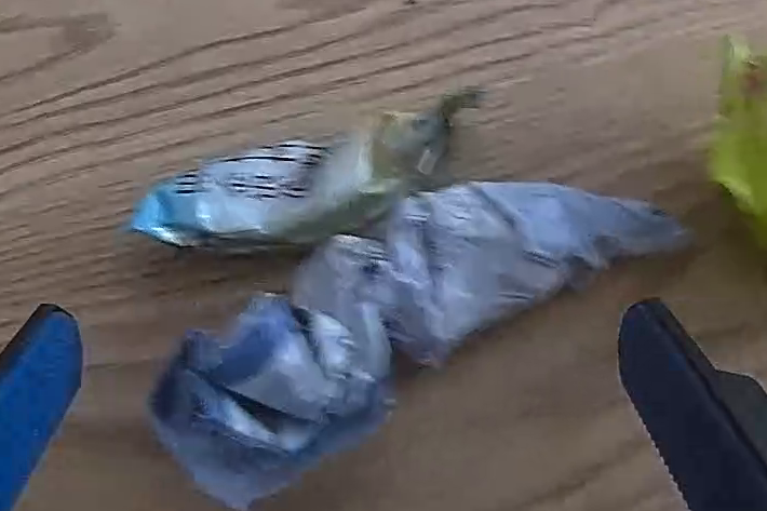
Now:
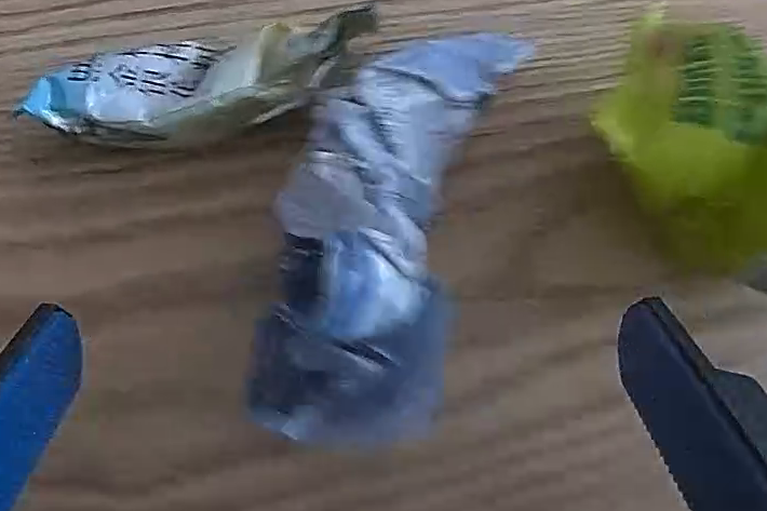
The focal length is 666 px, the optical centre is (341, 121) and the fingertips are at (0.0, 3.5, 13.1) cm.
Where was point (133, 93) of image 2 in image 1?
[245, 200]
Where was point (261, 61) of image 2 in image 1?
[372, 154]
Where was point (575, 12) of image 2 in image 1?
[656, 52]
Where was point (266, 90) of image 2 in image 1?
[381, 183]
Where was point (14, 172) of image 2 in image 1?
[127, 289]
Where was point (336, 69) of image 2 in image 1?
[445, 152]
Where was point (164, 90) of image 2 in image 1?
[276, 193]
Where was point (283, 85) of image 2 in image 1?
[396, 176]
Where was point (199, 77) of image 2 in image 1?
[309, 176]
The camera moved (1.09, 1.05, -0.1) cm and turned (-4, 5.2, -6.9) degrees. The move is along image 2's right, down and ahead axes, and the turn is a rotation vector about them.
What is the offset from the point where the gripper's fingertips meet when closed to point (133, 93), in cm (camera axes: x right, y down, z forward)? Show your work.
In image 1: (245, 200)
Lens distortion: small
Without the rotation = (245, 200) rotated by (4, -5.2, 6.9) degrees = (177, 138)
Parallax in y = 138 − 93 = 45 px
Pixels from centre = 138 − 121 = 17 px
Depth = (focal length × move down − pixels from centre × move ahead) ÷ parallax = (666 × 1.05 − 17 × (-0.1)) ÷ 45 = (699.3 − (-1.7)) ÷ 45 = 701 ÷ 45 = 15.6 cm
Right of the camera ≈ -5.1 cm
Down from the camera ≈ -0.7 cm
Offset = (right, down, depth) − fingertips = (-5.1, -0.7, 15.6) − (0.0, 3.5, 13.1) = (-5.1, -4.2, 2.5) cm
Between the fingers? no
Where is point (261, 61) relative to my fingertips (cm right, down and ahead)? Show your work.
In image 1: (372, 154)
Lens distortion: small
Without the rotation = (372, 154) rotated by (4, -5.2, 6.9) degrees = (310, 107)
Parallax in x = 310 − 261 = 49 px
Pixels from centre = 310 − 341 = -31 px
Depth = (focal length × move right − pixels from centre × move ahead) ÷ parallax = (666 × 1.09 − (-31) × (-0.1)) ÷ 49 = (725.94 − 3.1) ÷ 49 = 722.84 ÷ 49 = 14.8 cm
Right of the camera = (x − centre x) × depth ÷ focal length = (261 − 341) × 14.8 ÷ 666 = -1.8 cm
Down from the camera = (y − centre y) × depth ÷ focal length = (61 − 121) × 14.8 ÷ 666 = -1.3 cm
Offset = (right, down, depth) − fingertips = (-1.8, -1.3, 14.8) − (0.0, 3.5, 13.1) = (-1.8, -4.8, 1.7) cm
Between the fingers? no
